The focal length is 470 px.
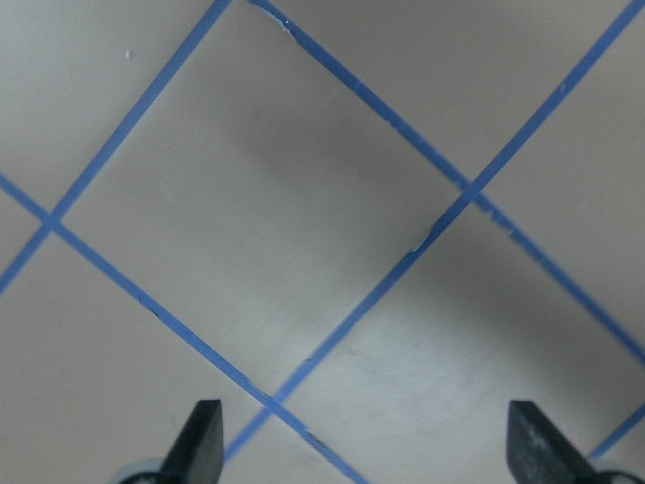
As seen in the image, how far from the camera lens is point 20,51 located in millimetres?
389

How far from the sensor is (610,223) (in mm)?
395

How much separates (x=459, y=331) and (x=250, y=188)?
21.9cm

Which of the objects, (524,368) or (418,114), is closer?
(418,114)

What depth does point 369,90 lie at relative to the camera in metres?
0.383

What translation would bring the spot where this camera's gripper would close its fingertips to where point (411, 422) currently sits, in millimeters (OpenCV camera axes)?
(65, 104, 261)

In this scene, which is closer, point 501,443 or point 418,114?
point 418,114

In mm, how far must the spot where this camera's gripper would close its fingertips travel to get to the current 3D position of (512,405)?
49

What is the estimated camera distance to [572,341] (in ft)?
1.340

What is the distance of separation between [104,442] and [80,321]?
117mm

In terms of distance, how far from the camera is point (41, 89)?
0.393 m

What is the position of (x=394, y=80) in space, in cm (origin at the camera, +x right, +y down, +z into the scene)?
(5.7, -13.4, 38.2)

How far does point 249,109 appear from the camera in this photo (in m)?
0.389

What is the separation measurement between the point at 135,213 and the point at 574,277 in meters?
0.382

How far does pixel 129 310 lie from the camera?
0.415 m

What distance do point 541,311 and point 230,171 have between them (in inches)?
11.55

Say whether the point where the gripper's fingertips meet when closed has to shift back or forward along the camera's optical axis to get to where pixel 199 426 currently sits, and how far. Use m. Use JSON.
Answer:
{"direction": "back", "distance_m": 0.031}

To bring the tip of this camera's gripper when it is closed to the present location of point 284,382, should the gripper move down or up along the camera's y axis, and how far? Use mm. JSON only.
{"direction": "down", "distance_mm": 67}

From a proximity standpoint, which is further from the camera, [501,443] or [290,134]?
[501,443]

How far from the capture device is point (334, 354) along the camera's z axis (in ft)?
1.358

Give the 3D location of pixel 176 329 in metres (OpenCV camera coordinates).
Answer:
(-0.132, 0.076, 0.416)

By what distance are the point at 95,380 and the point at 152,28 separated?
0.312m

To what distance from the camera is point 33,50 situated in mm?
388

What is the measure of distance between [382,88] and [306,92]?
6.2cm

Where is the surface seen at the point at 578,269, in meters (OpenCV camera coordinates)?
(0.217, 0.022, 0.400)
